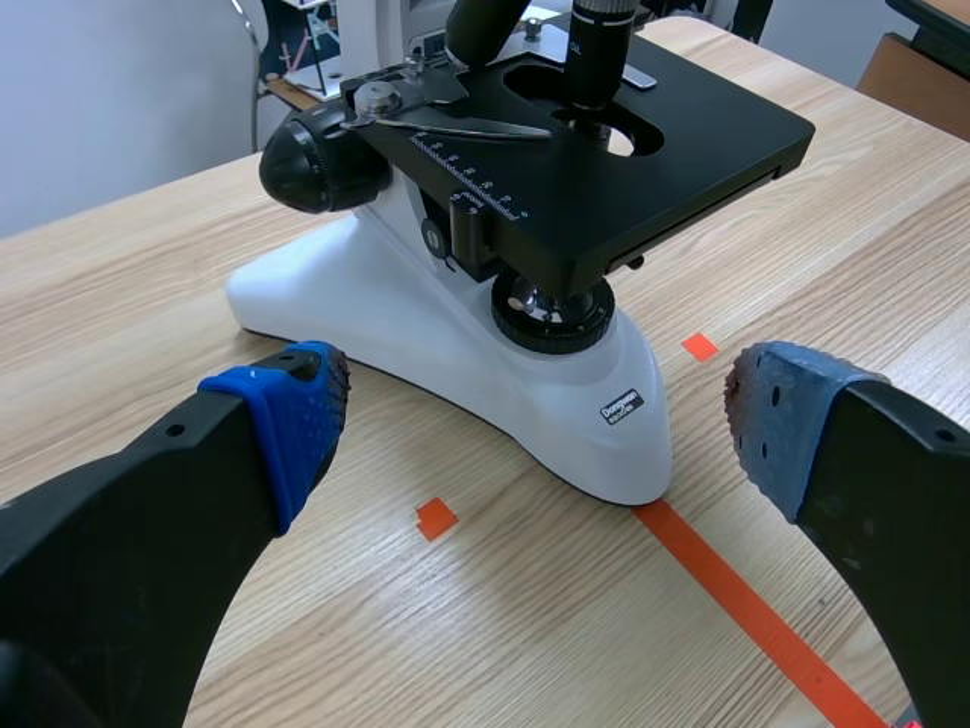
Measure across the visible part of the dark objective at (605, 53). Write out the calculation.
True size ≈ 2.3 cm
Edge pixels: (567, 47), (627, 57)
Size in pixels = √((627 - 567)² + (57 - 47)²) = 61 px
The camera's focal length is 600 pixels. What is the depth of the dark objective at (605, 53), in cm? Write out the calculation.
Depth = focal length · true size / size in pixels = 600 · 2.3 / 61 = 22.6 cm
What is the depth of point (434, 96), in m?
0.239
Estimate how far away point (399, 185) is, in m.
0.296
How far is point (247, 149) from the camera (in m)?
1.464
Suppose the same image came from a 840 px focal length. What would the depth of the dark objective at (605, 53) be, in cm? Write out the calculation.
Depth = focal length · true size / size in pixels = 840 · 2.3 / 61 = 31.7 cm
